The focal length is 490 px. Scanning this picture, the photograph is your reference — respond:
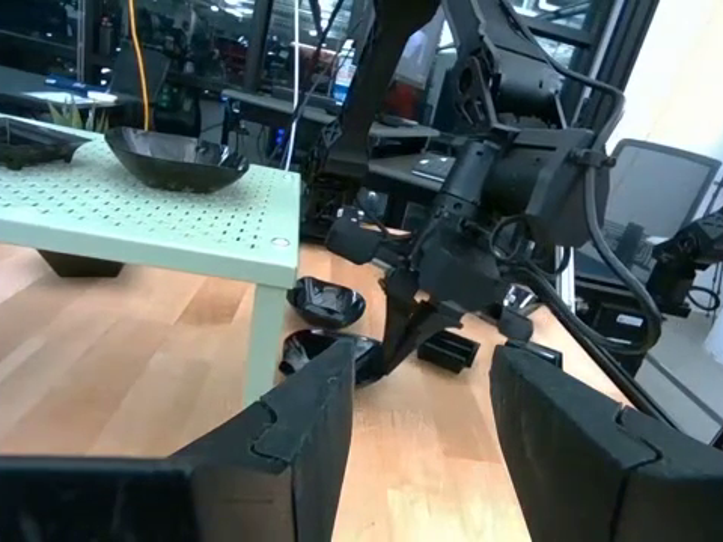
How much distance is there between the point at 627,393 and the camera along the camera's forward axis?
0.517 meters

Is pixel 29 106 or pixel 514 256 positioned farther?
pixel 29 106

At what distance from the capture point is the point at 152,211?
267mm

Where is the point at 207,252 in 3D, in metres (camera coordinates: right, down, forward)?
(-0.072, -0.009, 0.227)

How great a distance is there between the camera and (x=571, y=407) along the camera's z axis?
0.072 m

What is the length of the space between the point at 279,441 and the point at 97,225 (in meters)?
0.205

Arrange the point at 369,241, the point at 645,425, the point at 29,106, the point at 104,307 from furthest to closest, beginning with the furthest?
1. the point at 29,106
2. the point at 104,307
3. the point at 369,241
4. the point at 645,425

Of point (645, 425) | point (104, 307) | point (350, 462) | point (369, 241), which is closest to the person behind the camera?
point (645, 425)

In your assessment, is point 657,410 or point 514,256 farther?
point 657,410

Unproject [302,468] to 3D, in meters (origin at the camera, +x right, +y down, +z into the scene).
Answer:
(-0.008, 0.026, 0.063)

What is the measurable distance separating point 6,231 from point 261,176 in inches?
8.62

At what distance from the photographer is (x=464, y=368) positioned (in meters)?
0.485

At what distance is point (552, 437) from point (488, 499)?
0.924ft

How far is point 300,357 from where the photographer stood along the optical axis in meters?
0.418

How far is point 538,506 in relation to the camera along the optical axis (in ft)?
0.260

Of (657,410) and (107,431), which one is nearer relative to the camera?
(107,431)

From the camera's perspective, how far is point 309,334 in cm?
44.5

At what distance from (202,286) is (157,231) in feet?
0.989

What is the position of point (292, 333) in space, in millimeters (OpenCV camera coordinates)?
(-66, 60, 472)

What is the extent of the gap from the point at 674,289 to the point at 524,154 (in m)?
0.630

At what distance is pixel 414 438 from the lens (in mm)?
362

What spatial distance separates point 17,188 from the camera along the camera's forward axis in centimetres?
25.1

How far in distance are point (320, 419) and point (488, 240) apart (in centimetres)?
29.4
